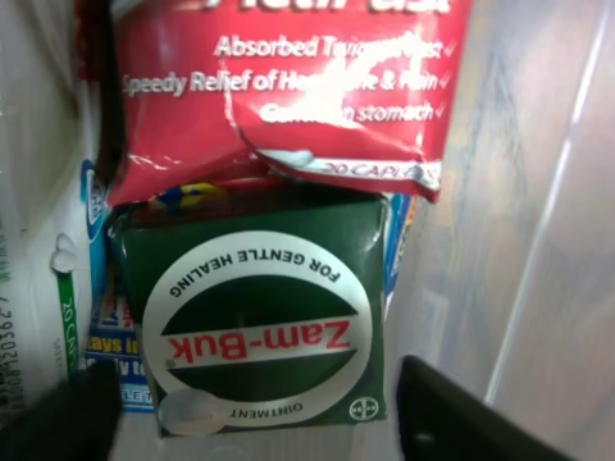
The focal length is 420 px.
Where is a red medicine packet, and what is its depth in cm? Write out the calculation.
Pixel: (300, 85)
Edge pixels: (123, 101), (451, 101)
Apparent size = 451 − 123 = 328 px
True size ≈ 5.8 cm
Depth = focal length × true size ÷ apparent size = 420 × 5.8 ÷ 328 = 7.4 cm
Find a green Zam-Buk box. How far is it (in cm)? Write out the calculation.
Pixel: (251, 268)
Edge pixels: (134, 316), (382, 301)
Apparent size = √((382 − 134)² + (316 − 301)²) = 248 px
True size ≈ 5.8 cm
Depth = focal length × true size ÷ apparent size = 420 × 5.8 ÷ 248 = 9.8 cm
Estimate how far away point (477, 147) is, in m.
0.137
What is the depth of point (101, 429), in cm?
8.7
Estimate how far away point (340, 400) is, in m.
0.105
